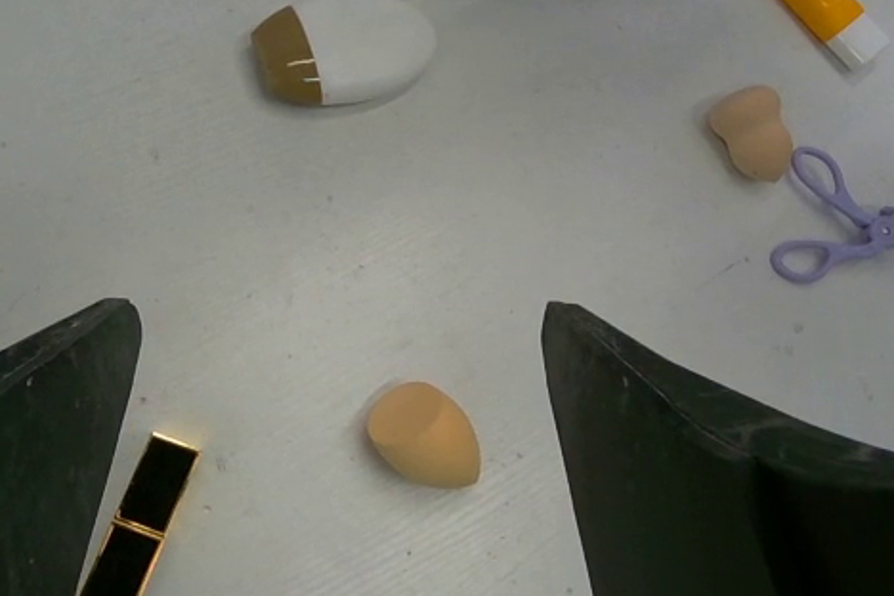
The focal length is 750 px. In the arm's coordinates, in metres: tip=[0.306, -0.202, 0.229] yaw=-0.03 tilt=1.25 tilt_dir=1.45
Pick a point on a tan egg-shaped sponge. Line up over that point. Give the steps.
Tan egg-shaped sponge: at (419, 426)
Going straight down, the gripper lands at: (240, 426)
Error right in the picture ≈ 0.074 m
Error up in the picture ≈ -0.001 m
Picture right, in the arm's axes = (cos(yaw), sin(yaw)) = (cos(-0.03), sin(-0.03)) = (1.000, -0.030)
Picture up, in the arm's axes = (-sin(yaw), cos(yaw)) = (0.030, 1.000)
Move = error right * picture right + error up * picture up = 0.074 * (1.000, -0.030) + (-0.001) * (0.030, 1.000) = (0.074, -0.003) m
Target = tip + move = (0.306, -0.202) + (0.074, -0.003) = (0.380, -0.205) m
Distance to move = sqrt(0.074^2 + (-0.003)^2) = 0.074 m
Already lined up (within 0.02 m)? 0.074 >= 0.02, so no
